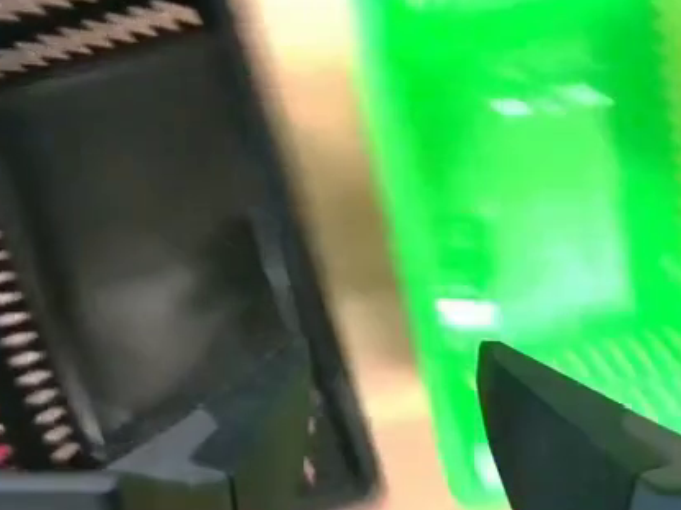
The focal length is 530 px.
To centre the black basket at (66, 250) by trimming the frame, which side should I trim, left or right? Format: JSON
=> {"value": "right"}
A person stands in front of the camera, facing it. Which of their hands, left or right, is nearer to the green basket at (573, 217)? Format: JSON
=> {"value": "left"}
